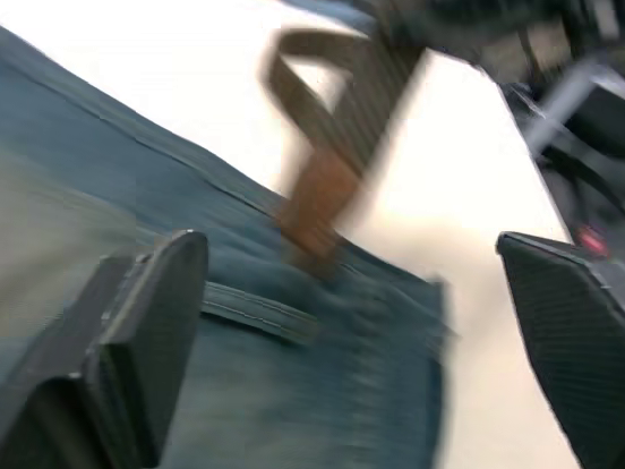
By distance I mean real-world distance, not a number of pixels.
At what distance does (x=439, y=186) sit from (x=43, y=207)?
0.926 ft

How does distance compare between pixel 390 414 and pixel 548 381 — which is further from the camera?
pixel 390 414

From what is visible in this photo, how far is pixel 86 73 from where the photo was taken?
1.194 ft

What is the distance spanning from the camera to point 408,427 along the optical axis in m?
0.20

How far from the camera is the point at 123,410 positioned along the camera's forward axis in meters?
0.06

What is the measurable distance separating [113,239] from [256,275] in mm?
80

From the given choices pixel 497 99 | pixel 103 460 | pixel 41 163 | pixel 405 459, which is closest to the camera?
pixel 103 460

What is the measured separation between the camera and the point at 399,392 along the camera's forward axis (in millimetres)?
217

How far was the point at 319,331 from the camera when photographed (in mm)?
231

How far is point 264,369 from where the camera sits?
0.21 m

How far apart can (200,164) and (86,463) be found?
0.27 meters

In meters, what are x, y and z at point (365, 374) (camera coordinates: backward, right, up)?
(-0.219, 0.026, -0.069)

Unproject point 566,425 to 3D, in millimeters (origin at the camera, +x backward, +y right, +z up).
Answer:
(-75, 44, -33)

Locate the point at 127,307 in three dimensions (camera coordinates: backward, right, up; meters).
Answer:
(-0.064, -0.026, -0.010)

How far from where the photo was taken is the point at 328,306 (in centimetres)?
24.4

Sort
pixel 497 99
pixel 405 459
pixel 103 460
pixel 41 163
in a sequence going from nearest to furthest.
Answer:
pixel 103 460, pixel 405 459, pixel 41 163, pixel 497 99

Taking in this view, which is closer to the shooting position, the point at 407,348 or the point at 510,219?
the point at 407,348

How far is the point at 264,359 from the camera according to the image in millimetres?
210

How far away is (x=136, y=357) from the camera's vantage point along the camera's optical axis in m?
0.06

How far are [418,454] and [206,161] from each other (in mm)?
226

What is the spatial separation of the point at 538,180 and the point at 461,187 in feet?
0.31

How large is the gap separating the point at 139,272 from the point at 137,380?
0.056ft

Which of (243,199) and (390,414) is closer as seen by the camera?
(390,414)
